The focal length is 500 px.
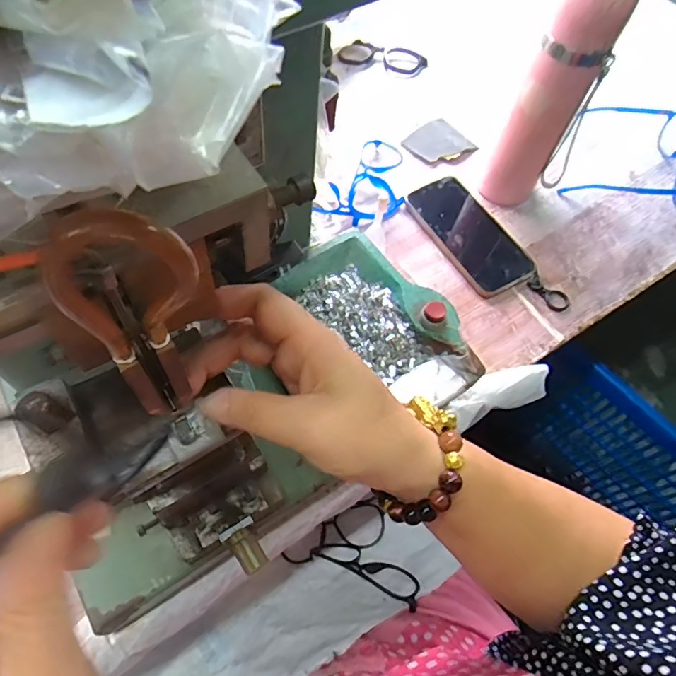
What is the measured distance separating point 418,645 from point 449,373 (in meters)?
0.25

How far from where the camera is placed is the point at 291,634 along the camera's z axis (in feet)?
1.66

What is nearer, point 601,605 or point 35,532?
point 35,532

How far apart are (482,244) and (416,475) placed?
39.1 cm

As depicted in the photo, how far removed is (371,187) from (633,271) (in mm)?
315

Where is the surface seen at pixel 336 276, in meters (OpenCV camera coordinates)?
(-0.003, -0.058, 0.471)

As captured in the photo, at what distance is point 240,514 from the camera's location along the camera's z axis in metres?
0.36

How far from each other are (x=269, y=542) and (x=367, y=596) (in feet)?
0.59

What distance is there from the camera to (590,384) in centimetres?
94.5

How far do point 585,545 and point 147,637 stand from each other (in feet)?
1.06

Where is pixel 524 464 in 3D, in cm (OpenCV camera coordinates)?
(44.9, 30.8, 124.1)

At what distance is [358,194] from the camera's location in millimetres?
619

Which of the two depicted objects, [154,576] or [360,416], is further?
[154,576]

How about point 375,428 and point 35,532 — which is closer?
point 35,532

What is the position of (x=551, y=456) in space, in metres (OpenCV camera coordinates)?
(0.498, 0.277, 1.203)

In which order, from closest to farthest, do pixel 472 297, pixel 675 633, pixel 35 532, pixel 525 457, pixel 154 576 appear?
pixel 35 532 < pixel 675 633 < pixel 154 576 < pixel 472 297 < pixel 525 457

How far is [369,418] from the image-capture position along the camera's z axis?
24.0 centimetres

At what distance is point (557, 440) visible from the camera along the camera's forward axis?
117.8cm

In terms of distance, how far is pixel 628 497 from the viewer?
3.478ft

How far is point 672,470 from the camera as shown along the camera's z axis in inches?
36.13

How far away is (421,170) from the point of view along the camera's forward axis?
0.63 m

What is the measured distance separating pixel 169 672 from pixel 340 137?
662 millimetres

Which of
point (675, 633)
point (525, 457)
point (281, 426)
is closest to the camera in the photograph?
point (281, 426)
